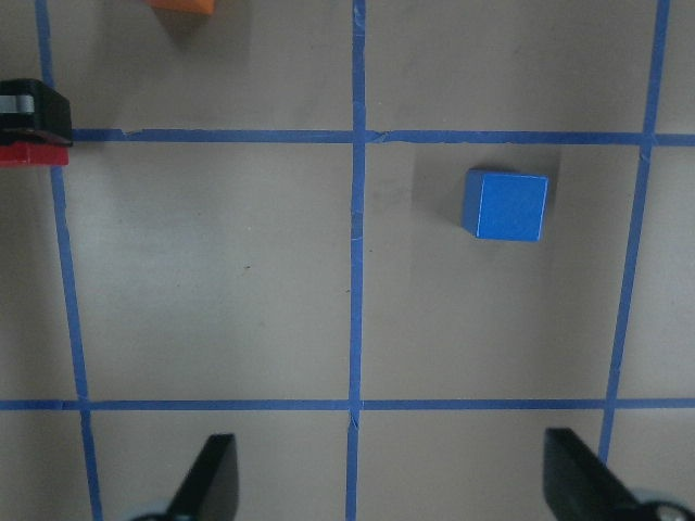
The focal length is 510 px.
How much reach is still needed along the approach axis to get level with the red block at (20, 154)?
A) 13.0 cm
B) 18.9 cm
C) 27.5 cm

B)

How much reach is still needed along the approach axis to get level with the blue block at (503, 201)?
A) 33.4 cm
B) 22.7 cm

B)

Tell me which way, left or right, the TCP should go for the blue block at (503, 201).
A) right
B) left

A)

Where is the red block at (20, 154) left-right relative to the gripper fingers, and how far?
A) left by 23.3 cm
B) right by 23.3 cm

A)

For pointing straight at the blue block at (503, 201), is the needed shift up or down in the camera frame?
A) up
B) down

A)

